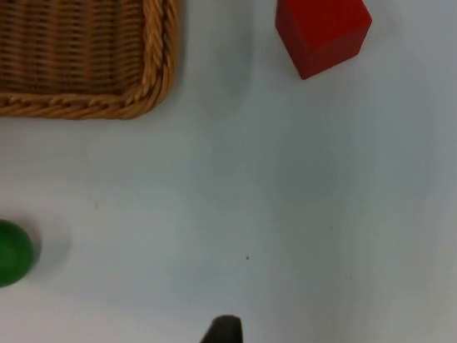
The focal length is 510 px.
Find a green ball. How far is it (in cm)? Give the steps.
Position in the image: (17, 253)
Edge pixels: (17, 226), (17, 280)
Size in pixels = 280 - 226 = 54 px
True size: about 3.5 cm
Depth = focal length * true size / size in pixels = 510 * 3.5 / 54 = 33.1 cm
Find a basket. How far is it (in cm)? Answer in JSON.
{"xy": [80, 58], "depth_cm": 36.2}
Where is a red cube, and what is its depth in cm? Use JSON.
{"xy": [322, 32], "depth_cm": 33.6}
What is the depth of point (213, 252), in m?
0.352
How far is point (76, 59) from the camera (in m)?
0.362
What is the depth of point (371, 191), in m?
0.364
